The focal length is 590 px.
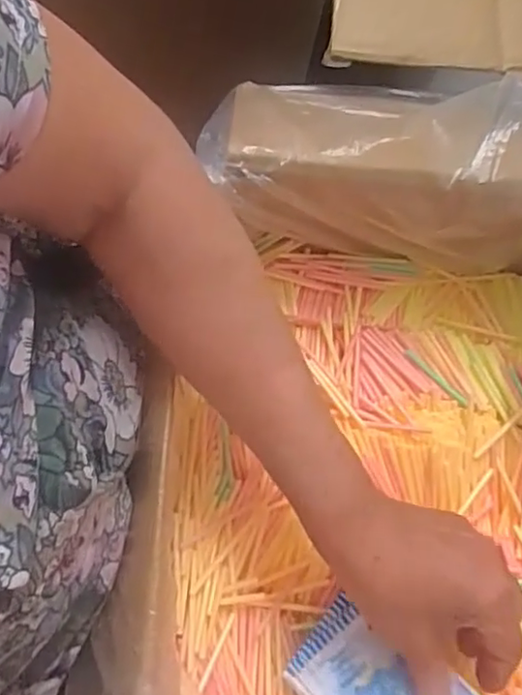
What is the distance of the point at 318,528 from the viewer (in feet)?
1.01

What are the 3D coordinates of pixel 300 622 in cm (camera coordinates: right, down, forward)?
(2.3, 17.1, 40.4)

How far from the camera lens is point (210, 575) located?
1.252 feet

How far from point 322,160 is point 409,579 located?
237mm

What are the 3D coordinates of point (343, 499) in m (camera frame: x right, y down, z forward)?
(0.039, 0.072, 0.307)

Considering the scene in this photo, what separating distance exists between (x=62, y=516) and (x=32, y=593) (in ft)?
0.12

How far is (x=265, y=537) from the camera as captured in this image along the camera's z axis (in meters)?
0.41

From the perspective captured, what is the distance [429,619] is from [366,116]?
0.31 metres

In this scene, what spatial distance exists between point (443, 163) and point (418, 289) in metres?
0.12

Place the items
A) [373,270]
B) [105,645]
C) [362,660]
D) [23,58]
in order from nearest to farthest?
1. [23,58]
2. [105,645]
3. [362,660]
4. [373,270]

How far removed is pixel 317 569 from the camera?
0.41 metres

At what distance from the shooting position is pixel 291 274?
451 mm

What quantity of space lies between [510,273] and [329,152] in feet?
0.66

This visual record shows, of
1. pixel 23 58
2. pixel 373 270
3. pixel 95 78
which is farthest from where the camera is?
pixel 373 270

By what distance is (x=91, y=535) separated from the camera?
11.72 inches

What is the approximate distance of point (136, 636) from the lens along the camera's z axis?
291mm

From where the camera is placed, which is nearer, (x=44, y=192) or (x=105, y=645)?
(x=44, y=192)

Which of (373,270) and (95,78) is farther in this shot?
(373,270)

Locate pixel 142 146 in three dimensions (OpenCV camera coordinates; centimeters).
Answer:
(-5.1, -8.8, 24.0)

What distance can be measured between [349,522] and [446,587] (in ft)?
0.20

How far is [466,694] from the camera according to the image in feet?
1.19

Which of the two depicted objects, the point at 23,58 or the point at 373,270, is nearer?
the point at 23,58

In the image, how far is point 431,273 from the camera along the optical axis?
0.47 metres
